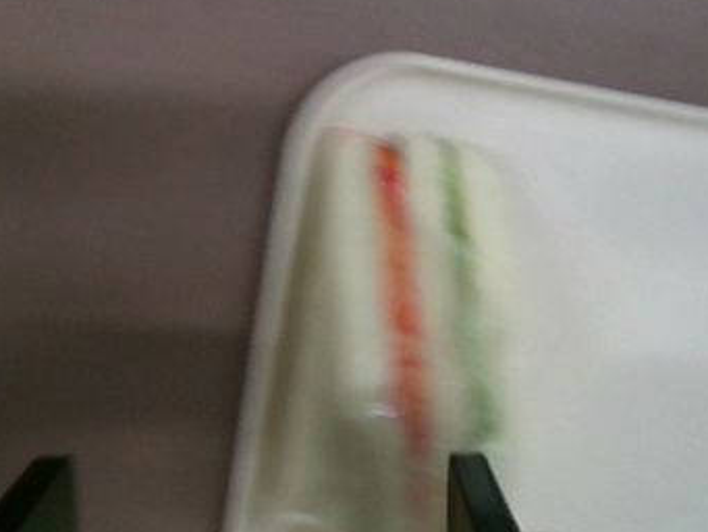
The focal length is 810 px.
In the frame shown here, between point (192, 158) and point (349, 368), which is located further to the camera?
point (192, 158)

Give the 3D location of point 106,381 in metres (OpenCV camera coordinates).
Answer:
(-0.080, 0.037, 0.265)

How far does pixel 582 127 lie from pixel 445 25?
53mm

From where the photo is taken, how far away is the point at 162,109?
0.786 feet

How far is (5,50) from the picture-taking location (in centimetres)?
23.1

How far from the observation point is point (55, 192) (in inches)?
9.64

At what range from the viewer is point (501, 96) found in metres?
0.24

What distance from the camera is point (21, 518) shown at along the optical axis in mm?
128

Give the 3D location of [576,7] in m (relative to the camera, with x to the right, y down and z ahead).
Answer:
(0.067, -0.078, 0.239)

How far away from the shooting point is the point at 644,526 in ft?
0.96

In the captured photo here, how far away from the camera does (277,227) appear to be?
9.87 inches

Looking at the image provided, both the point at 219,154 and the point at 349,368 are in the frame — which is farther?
the point at 219,154

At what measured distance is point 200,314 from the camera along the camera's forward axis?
260mm

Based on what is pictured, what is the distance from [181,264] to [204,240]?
1.1 centimetres

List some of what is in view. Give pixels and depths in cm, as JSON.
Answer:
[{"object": "sandwich", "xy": [410, 329], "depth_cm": 22.1}]

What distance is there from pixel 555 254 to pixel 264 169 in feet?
0.32

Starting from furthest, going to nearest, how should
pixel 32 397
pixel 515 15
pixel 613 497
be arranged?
1. pixel 613 497
2. pixel 32 397
3. pixel 515 15
